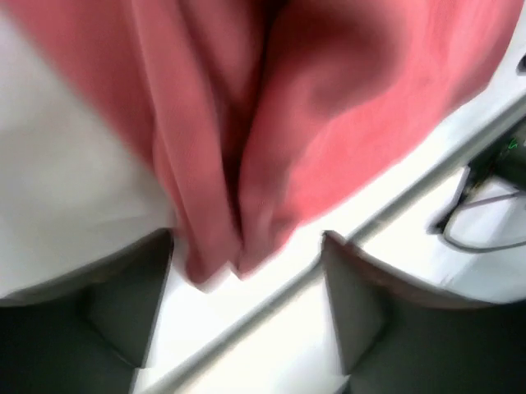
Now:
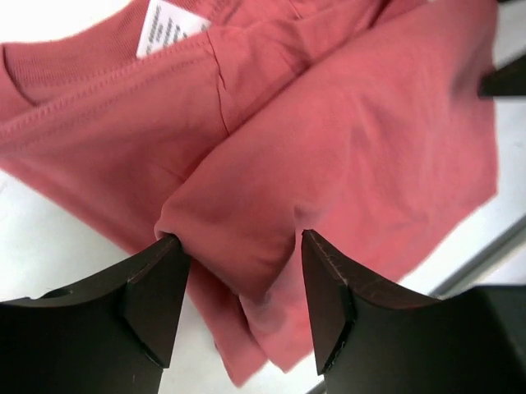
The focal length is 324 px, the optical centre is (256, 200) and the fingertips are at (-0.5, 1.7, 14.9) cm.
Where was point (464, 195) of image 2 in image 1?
[464, 78]
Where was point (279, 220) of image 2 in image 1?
out of view
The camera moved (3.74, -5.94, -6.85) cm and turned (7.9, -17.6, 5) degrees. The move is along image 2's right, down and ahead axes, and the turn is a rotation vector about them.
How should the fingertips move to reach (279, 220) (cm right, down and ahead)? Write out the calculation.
Same point in image 1: out of view, so can't triangulate
Depth: about 15.3 cm
Right of the camera = (x - centre x) * depth / focal length = (279 - 256) * 15.3 / 324 = 1.1 cm
Down from the camera = (y - centre y) * depth / focal length = (220 - 200) * 15.3 / 324 = 0.9 cm
From the fingertips = (right, down, depth) - fingertips = (1.1, 0.9, 15.3) - (-0.5, 1.7, 14.9) = (1.6, -0.8, 0.4) cm
Between the fingers? maybe
